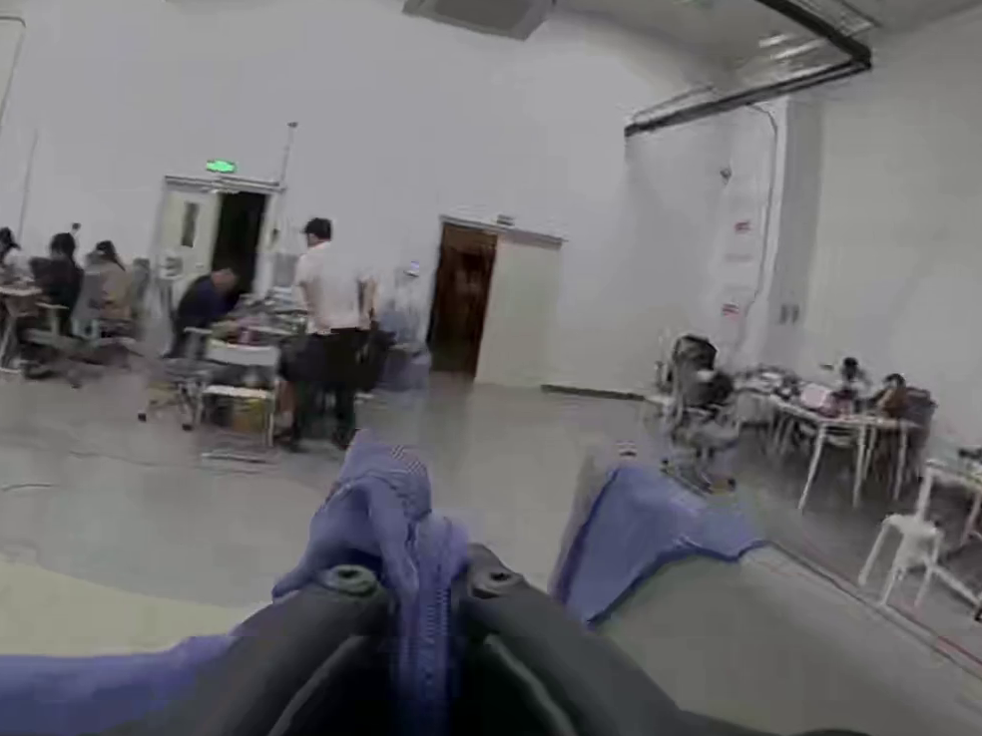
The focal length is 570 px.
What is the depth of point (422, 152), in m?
7.056
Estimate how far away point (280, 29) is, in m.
6.626
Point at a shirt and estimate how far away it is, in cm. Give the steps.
Pixel: (329, 282)
Opposite edges: (315, 245), (343, 328)
Size in pixels = sqrt((343 - 315)^2 + (328 - 245)^2) = 88 px
Real size: about 61.2 cm
Distance = focal length * real size / size in pixels = 570 * 61.2 / 88 = 396.4 cm
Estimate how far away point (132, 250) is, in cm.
657.7
